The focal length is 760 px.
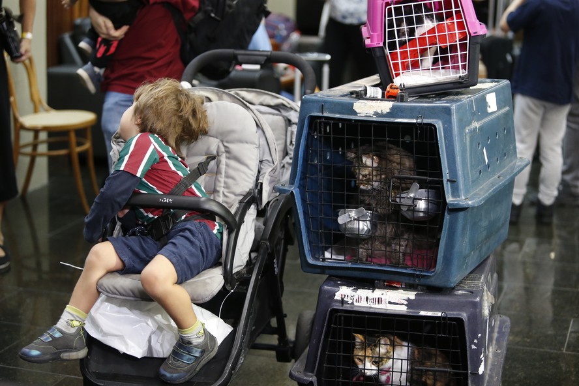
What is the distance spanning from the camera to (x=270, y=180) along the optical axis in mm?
2670

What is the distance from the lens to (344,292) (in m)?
2.35

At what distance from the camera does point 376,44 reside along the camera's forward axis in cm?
233

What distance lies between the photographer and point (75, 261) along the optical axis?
4.12 m

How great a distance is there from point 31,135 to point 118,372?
377cm

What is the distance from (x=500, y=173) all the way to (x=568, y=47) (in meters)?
2.46

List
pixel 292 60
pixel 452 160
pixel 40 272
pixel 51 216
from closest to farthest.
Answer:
pixel 452 160, pixel 292 60, pixel 40 272, pixel 51 216

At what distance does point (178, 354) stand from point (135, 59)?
1.65 meters

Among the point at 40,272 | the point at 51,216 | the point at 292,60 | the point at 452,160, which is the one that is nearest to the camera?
the point at 452,160

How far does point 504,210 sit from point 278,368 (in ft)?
3.55

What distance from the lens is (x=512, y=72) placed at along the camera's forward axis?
6.98m

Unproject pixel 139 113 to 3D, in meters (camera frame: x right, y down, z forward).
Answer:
(-0.49, -0.26, 2.48)

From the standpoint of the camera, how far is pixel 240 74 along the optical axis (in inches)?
205

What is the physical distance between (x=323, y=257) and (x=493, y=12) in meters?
6.31

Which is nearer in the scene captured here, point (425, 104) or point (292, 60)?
point (425, 104)

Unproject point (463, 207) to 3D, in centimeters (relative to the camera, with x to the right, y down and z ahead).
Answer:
(49, 4, 213)

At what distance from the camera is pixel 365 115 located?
7.25ft

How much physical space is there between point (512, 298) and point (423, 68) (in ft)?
5.69

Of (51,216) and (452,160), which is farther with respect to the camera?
(51,216)

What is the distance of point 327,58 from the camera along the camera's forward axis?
4.32m

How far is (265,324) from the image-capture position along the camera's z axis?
8.75ft

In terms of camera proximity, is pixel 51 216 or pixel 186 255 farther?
pixel 51 216

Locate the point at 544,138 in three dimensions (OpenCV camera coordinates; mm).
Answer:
(1630, -348, 4871)
